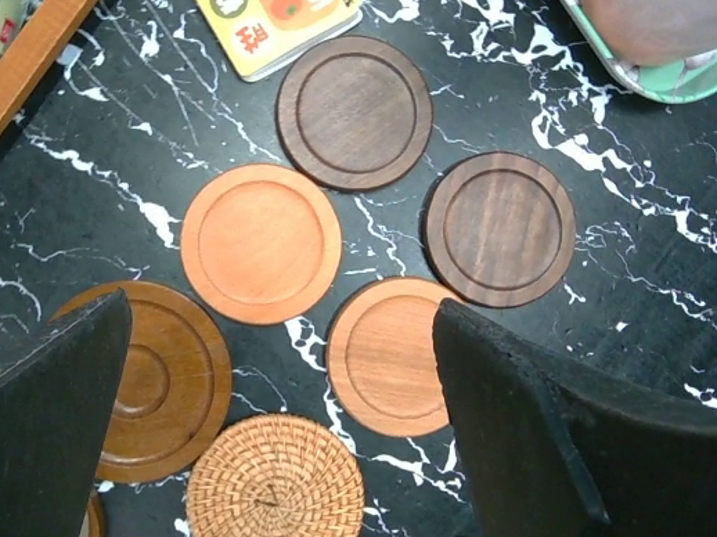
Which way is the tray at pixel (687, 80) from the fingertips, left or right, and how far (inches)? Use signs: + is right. 9.4
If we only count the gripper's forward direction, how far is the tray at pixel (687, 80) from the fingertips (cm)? 19.8
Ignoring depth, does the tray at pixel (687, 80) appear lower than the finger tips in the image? no
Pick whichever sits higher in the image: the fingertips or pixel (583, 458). the fingertips
